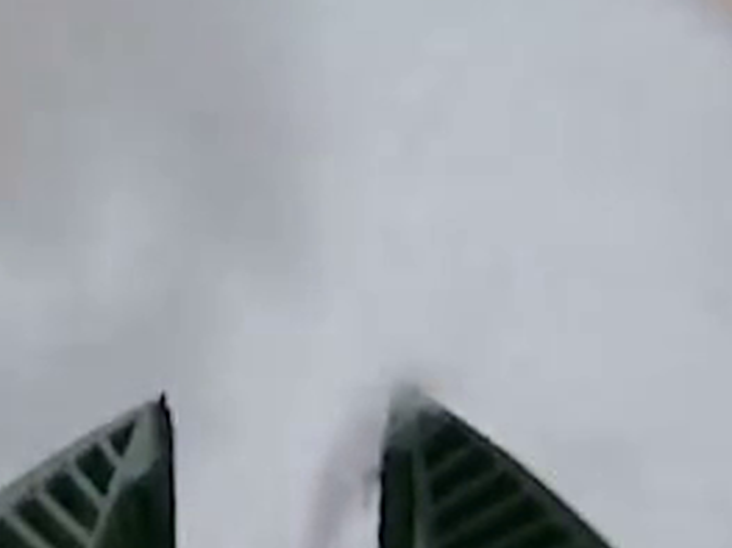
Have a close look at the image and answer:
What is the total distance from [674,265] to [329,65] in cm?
5.4

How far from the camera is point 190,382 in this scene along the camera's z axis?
16.6cm

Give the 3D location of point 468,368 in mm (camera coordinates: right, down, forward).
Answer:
(13, 12, 172)

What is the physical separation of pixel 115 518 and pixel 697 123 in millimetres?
93

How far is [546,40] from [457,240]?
0.028 m

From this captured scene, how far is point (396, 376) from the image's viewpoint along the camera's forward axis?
0.171 m

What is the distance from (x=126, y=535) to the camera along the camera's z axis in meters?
0.114

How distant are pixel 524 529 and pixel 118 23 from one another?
7.8 centimetres

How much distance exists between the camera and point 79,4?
148mm

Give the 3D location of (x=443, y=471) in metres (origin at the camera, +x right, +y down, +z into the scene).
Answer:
(0.007, 0.018, 0.120)

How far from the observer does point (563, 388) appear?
0.577 feet

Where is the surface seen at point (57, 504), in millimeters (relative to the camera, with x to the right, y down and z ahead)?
(-28, 21, 113)

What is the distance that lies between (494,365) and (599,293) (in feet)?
0.055

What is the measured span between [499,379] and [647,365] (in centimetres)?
2.0

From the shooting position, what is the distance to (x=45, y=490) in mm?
114

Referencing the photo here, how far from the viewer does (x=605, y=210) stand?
0.552ft

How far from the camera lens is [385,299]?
0.167 meters

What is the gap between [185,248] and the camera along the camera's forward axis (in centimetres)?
16.0
